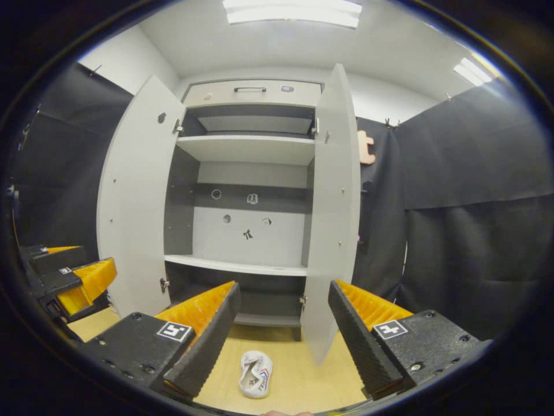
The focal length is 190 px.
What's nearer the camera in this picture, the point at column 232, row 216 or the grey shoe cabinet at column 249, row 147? grey shoe cabinet at column 249, row 147
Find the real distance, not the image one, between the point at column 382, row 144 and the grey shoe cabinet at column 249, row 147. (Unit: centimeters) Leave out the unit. 100.9
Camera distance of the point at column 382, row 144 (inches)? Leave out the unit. 43.0
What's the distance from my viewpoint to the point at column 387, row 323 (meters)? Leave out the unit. 0.064
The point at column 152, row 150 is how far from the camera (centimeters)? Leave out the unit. 40.8
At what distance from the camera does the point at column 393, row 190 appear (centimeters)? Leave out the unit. 103.8
